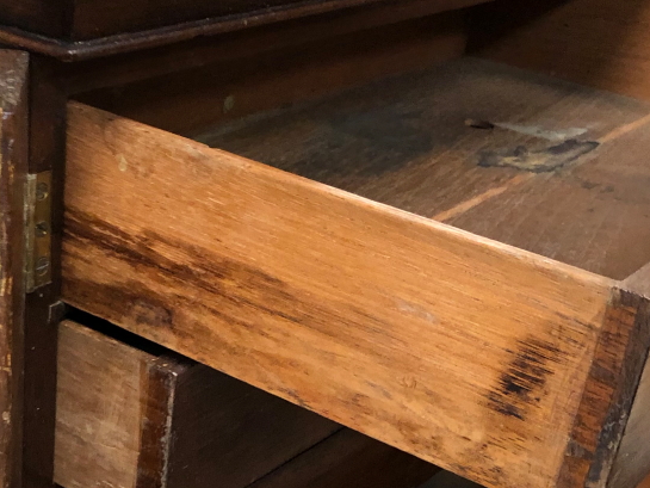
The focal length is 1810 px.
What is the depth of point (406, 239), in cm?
57.1
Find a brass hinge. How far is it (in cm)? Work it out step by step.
Position in the image: (38, 229)
Edges: (38, 289), (41, 171)
Span in the image = √((41 − 38)² + (289 − 171)²) = 118 px
Actual span ≈ 4.1 cm
Distance = focal length × actual span ÷ span in the image = 1810 × 4.1 ÷ 118 = 62.9 cm
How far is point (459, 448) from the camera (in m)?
0.588
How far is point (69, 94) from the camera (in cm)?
61.7
